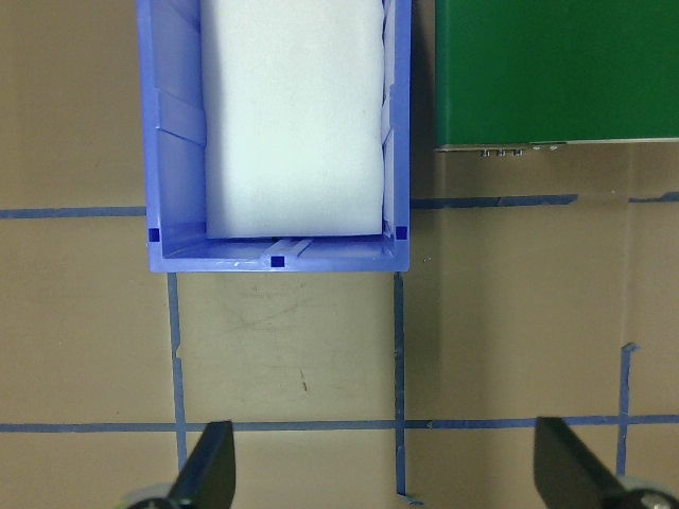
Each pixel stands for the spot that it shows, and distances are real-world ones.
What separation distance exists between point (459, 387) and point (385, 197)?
0.224m

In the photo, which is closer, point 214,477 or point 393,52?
point 214,477

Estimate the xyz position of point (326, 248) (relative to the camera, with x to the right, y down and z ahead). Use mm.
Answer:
(-15, -6, 429)

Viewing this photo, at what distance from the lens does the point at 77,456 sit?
551 mm

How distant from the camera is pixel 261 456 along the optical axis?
1.779 feet

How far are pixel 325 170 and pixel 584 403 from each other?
0.366 m

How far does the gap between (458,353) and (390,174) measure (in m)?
0.225

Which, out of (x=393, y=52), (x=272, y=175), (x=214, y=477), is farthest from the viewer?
(x=272, y=175)

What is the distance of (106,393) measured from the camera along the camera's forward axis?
1.774ft

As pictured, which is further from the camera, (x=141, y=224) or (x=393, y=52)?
(x=141, y=224)

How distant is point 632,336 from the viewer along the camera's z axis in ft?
1.675

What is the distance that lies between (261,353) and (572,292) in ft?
1.091

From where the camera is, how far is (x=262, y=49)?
460 mm

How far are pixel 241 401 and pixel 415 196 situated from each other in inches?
11.37

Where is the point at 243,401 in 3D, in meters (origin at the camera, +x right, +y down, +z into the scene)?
(-0.109, 0.160, 0.535)

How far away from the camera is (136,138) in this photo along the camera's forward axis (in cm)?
50.6

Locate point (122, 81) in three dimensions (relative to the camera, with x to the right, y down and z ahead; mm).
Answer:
(-225, -177, 500)

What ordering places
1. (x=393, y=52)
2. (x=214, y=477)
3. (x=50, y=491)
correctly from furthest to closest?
(x=50, y=491)
(x=393, y=52)
(x=214, y=477)

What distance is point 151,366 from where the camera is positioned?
53.5cm

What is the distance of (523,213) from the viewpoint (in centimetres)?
50.0

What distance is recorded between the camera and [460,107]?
1.386 feet

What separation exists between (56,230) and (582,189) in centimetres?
54.8

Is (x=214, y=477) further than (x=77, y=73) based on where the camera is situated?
No
